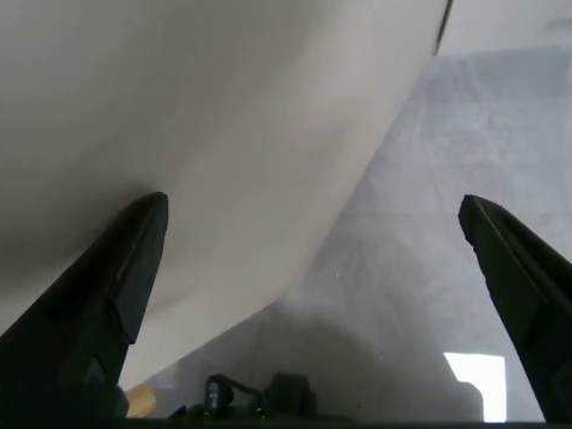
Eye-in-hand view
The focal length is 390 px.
> Guess how far the spot at (x=368, y=211) is from the lens. Use inches.
26.3
> In this picture, how far from the camera is the spot at (x=466, y=188)? Use inches.
24.8
> Depth estimate for the spot at (x=503, y=178), please. Use inches.
24.2
> please estimate depth for the spot at (x=370, y=412)
Use inches.
25.3
> The spot at (x=462, y=327): less than 49 inches from camera?
yes
> Find the depth of the spot at (x=362, y=278). Use inches.
26.0
